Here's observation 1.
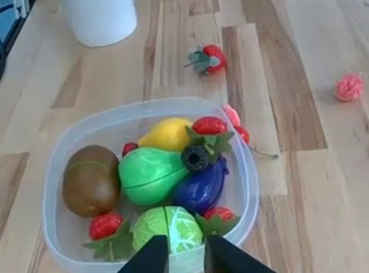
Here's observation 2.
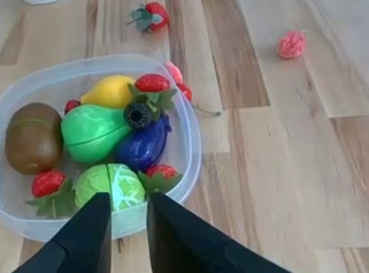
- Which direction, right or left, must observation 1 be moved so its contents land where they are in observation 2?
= left
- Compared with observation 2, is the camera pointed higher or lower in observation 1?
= higher
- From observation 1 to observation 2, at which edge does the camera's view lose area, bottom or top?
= top
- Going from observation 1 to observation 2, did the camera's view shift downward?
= yes
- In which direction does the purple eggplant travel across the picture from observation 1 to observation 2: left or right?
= left
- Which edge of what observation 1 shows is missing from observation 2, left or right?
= left
